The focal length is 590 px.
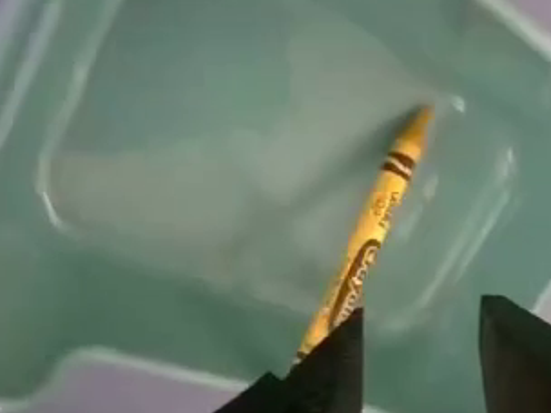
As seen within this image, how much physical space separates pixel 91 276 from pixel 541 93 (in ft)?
0.50

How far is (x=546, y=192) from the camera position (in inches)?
7.11

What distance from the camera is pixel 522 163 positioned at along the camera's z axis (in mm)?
197

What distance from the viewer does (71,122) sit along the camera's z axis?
5.97 inches

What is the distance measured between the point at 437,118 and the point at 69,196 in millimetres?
109

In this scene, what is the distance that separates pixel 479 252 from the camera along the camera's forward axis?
198mm

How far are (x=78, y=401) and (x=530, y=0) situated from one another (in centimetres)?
18.6

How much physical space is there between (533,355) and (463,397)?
0.363 ft

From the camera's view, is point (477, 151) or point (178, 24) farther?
point (477, 151)

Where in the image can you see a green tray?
(6, 276)

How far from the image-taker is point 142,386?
192mm

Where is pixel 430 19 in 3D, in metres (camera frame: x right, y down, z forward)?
(0.045, -0.055, 0.167)

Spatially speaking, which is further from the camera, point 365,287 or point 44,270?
point 365,287

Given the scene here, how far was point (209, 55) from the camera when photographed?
154 millimetres

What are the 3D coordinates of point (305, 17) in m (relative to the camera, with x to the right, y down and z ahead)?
(0.008, -0.050, 0.156)

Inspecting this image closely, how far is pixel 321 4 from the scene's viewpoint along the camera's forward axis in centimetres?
15.7

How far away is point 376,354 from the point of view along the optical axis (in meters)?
0.20
